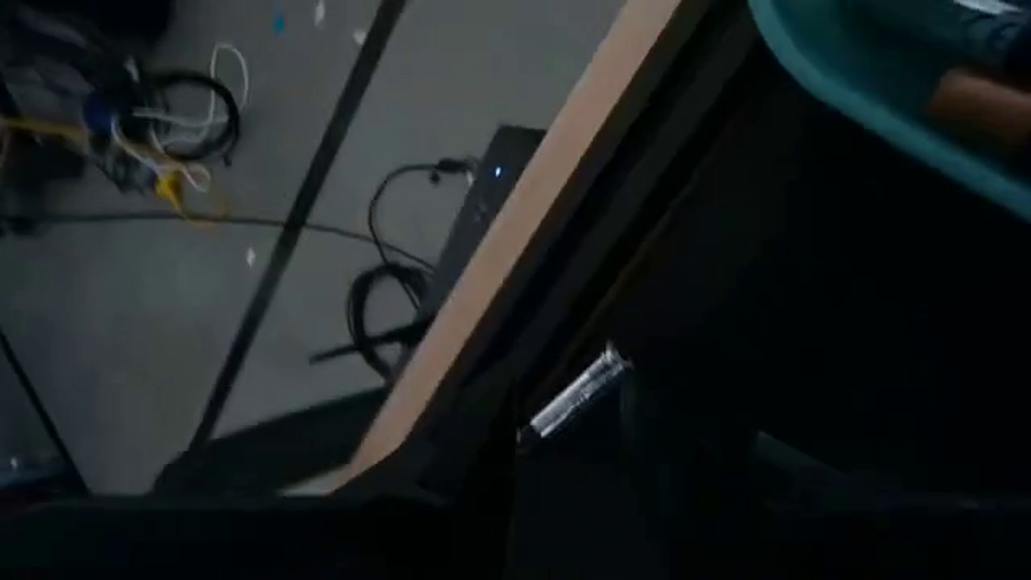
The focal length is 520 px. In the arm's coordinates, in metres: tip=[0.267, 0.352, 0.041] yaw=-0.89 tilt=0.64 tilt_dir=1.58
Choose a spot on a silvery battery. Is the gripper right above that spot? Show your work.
Silvery battery: pixel (575, 395)
Spot straight below the gripper: (613, 372)
Offset right in the picture: about -0.011 m
Offset up in the picture: about -0.007 m
Picture right, in the arm's axes = (cos(yaw), sin(yaw)) = (cos(-0.89), sin(-0.89)) = (0.629, -0.777)
Picture up, in the arm's axes = (-sin(yaw), cos(yaw)) = (0.777, 0.629)
Move = offset right * picture right + offset up * picture up = -0.011 * (0.629, -0.777) + (-0.007) * (0.777, 0.629) = (-0.012, 0.004) m
Goal = tip + move = (0.267, 0.352) + (-0.012, 0.004) = (0.255, 0.356) m
Length of the move = sqrt((-0.012)^2 + 0.004^2) = 0.013 m
Lined up (within 0.02 m)? 0.013 < 0.02, so yes
